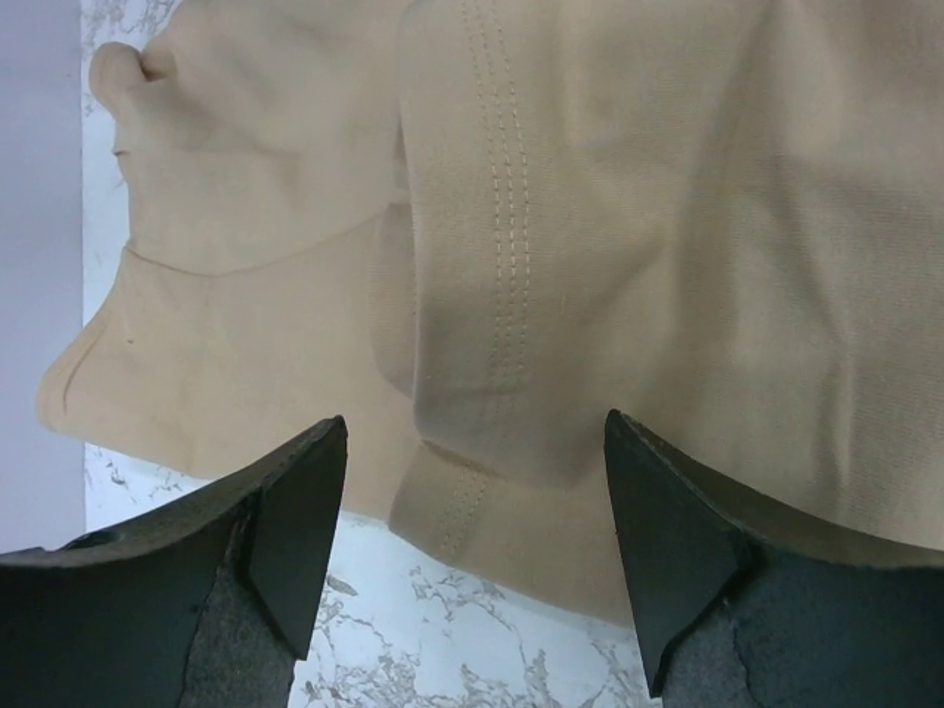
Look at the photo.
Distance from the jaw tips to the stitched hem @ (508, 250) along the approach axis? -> About 0.020 meters.
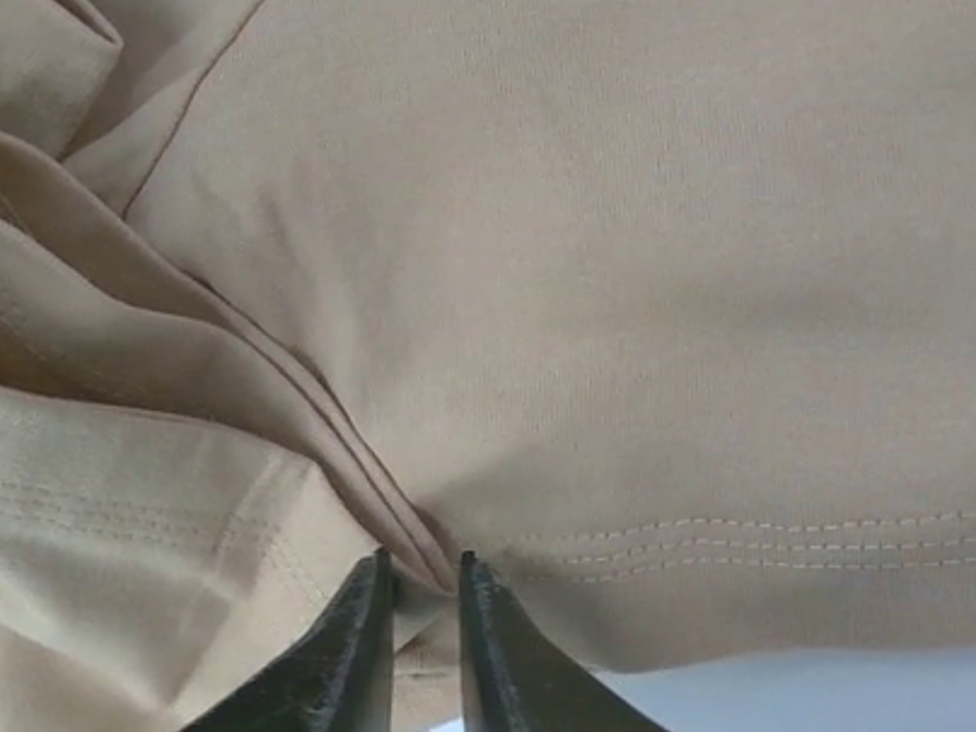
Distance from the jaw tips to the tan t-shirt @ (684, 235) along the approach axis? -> About 0.026 meters.
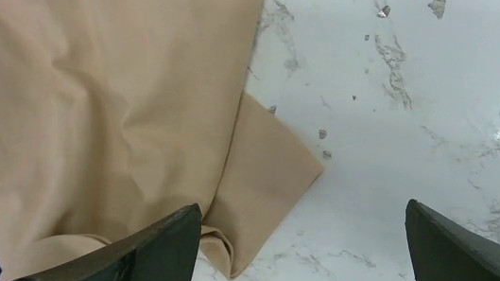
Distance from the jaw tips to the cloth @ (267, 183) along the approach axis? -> About 0.057 meters.
